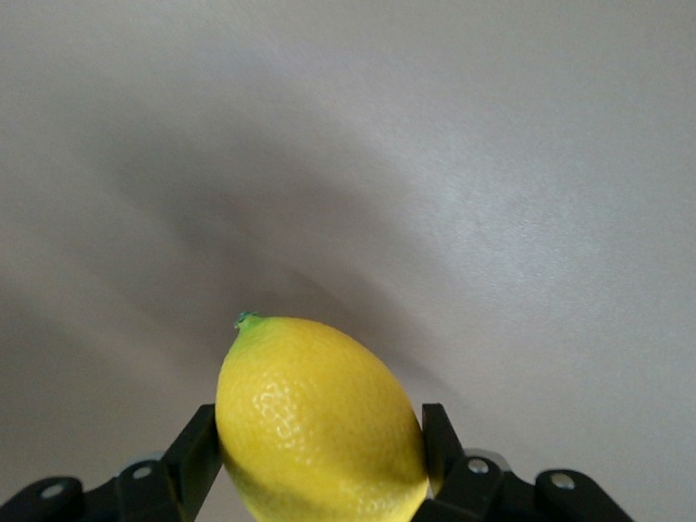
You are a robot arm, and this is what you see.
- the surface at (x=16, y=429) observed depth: 0.21m
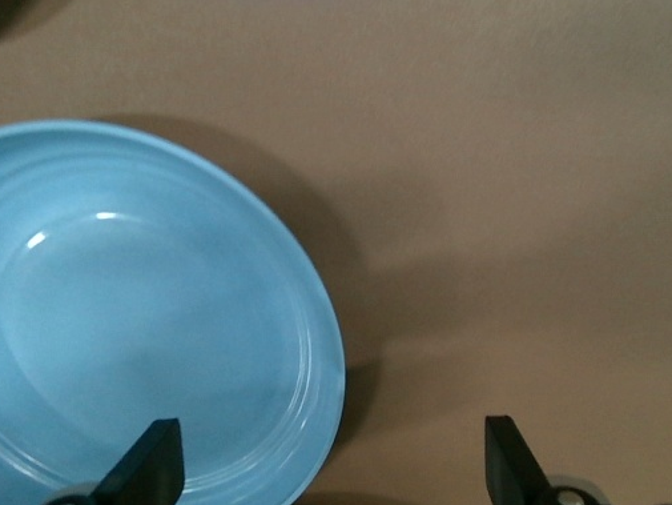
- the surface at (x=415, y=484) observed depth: 0.24m
